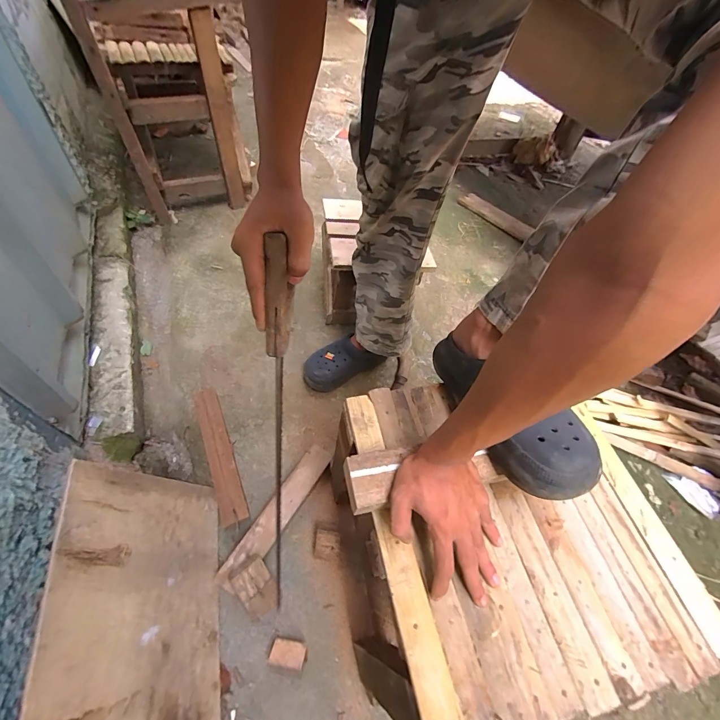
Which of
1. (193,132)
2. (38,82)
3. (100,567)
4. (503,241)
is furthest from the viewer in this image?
(193,132)

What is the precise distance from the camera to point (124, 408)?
78.2 centimetres

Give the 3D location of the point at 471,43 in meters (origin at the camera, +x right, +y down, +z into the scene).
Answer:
(0.138, -0.392, 0.426)

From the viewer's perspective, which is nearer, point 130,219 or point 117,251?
point 117,251

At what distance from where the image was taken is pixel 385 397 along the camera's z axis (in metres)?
0.507

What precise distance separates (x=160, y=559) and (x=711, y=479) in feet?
4.211

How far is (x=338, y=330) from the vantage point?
108.4cm

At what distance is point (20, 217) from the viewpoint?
2.198 ft

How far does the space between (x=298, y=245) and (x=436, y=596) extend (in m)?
0.390

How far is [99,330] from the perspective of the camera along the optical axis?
2.947ft

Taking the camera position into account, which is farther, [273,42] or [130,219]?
[130,219]

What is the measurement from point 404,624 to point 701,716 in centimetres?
79.5

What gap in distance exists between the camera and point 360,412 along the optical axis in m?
0.486

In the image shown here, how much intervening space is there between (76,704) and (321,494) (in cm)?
47.3

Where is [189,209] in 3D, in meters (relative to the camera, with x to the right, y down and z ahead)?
(-0.676, -0.596, 1.367)

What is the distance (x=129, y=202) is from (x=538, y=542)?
5.396 ft

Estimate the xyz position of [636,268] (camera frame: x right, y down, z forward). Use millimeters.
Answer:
(141, -46, 175)

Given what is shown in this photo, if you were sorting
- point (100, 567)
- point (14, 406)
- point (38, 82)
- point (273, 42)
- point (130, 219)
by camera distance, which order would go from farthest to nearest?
point (130, 219) → point (38, 82) → point (14, 406) → point (100, 567) → point (273, 42)

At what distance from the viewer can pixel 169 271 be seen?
1157mm

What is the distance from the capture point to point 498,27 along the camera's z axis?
411 millimetres

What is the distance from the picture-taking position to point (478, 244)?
1443 mm

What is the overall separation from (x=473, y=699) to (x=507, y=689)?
37 millimetres

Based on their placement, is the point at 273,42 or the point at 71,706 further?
the point at 71,706
